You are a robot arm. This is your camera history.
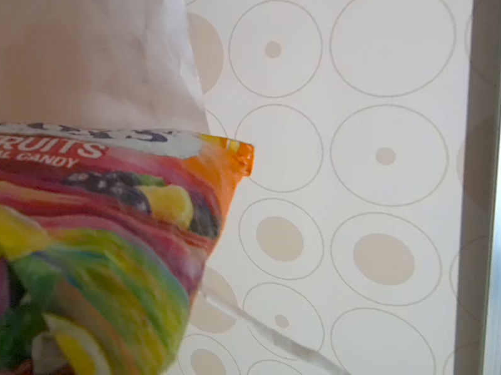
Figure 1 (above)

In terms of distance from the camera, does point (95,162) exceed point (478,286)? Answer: nope
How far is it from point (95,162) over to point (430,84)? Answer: 16.8 inches
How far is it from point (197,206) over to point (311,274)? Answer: 19.0 inches
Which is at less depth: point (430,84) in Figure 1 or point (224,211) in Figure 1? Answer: point (224,211) in Figure 1
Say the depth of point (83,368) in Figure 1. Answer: 2.9 inches
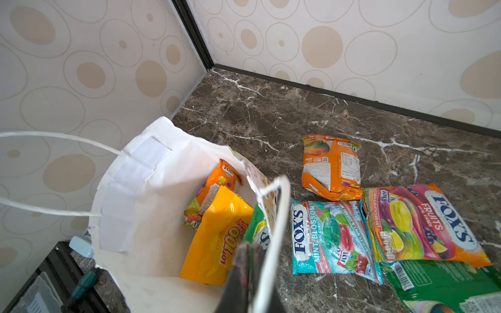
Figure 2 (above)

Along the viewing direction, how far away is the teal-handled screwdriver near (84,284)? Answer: 16.0 inches
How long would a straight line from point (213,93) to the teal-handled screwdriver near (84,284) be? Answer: 23.2 inches
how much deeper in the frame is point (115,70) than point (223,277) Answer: 8.4 inches
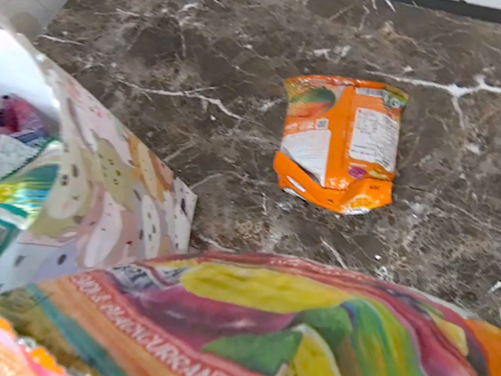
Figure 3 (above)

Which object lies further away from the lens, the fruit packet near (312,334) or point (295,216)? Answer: point (295,216)
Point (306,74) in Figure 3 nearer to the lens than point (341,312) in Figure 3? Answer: nope
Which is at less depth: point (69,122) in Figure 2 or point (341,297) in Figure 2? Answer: point (341,297) in Figure 2
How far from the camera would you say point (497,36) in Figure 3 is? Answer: 19.5 inches
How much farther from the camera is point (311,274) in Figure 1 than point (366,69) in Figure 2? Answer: 5.9 inches
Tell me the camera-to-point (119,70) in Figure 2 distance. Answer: 19.2 inches
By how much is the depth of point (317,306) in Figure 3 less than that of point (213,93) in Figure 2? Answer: 19.8 inches
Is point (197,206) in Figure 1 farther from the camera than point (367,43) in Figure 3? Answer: nope
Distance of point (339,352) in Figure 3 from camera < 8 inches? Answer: yep
